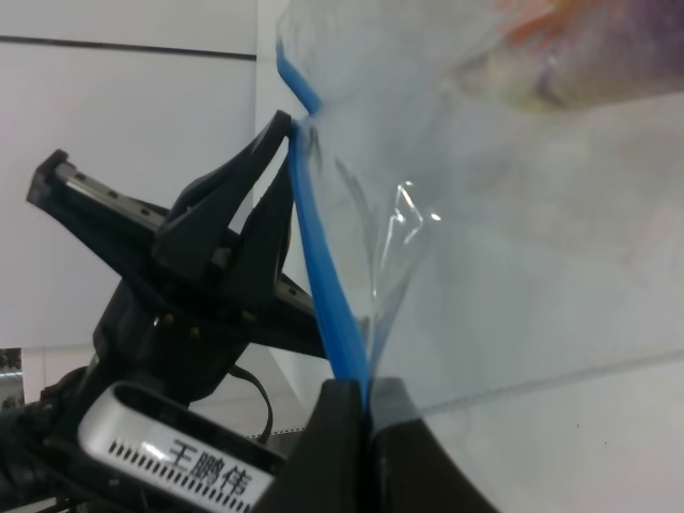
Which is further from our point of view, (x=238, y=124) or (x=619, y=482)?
(x=238, y=124)

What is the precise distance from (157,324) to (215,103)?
1.846 ft

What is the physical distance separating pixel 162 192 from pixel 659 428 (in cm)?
66.5

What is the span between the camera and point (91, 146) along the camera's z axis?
737mm

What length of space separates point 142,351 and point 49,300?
24.53 inches

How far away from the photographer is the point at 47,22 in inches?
26.50

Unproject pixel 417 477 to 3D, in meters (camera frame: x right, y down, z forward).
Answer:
(0.009, 0.029, 0.085)

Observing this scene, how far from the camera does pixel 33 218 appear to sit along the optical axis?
0.752 meters

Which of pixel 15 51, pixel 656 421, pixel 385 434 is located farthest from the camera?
pixel 15 51

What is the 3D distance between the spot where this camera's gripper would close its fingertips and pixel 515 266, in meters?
0.154

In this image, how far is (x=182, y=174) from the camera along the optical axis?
30.94 inches

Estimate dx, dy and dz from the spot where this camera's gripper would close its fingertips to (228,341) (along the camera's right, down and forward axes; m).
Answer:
(-0.049, 0.004, 0.141)

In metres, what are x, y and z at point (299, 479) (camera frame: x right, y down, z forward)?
(-0.006, 0.029, 0.085)

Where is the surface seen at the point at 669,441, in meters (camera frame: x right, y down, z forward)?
(0.111, 0.063, 0.224)

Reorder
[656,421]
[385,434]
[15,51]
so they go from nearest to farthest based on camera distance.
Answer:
[385,434]
[656,421]
[15,51]

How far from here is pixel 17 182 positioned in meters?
0.729

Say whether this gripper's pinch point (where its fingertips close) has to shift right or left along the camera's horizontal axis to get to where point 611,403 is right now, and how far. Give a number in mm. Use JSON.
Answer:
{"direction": "right", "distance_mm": 94}

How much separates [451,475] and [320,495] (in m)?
0.018

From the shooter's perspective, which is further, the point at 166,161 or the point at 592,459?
the point at 166,161

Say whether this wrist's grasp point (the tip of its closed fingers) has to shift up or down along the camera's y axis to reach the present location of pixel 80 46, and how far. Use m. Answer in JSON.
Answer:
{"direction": "up", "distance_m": 0.252}

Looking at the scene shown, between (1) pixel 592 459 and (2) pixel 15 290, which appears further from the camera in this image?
(2) pixel 15 290

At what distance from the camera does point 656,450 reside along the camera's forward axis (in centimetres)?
22.7

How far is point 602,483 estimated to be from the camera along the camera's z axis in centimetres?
24.4

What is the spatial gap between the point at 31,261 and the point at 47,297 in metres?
0.053

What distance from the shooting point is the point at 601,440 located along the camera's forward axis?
242 mm

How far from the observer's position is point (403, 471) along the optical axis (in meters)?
0.087

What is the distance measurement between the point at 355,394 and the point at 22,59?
2.305 ft
